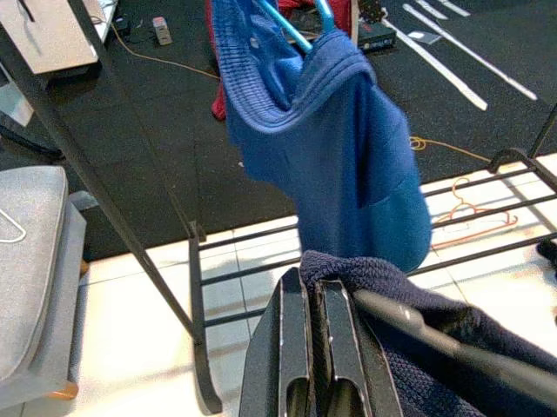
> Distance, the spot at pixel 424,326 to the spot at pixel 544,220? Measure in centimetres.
Around 117.1 centimeters.
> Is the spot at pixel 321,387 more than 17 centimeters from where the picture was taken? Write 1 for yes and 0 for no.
0
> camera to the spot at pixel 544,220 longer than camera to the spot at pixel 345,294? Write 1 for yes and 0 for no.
1
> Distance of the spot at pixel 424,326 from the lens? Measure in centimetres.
Around 8.4 centimeters.
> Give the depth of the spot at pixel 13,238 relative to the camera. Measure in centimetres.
Around 68.7 centimeters.
